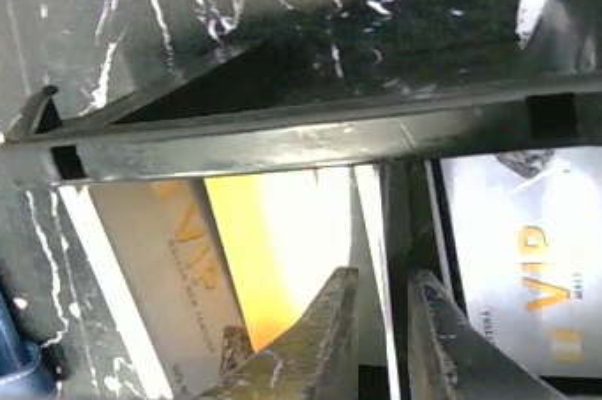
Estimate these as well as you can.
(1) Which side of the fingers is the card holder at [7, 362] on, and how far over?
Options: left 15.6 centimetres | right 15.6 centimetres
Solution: left 15.6 centimetres
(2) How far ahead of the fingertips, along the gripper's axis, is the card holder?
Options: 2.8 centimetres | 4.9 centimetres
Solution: 4.9 centimetres
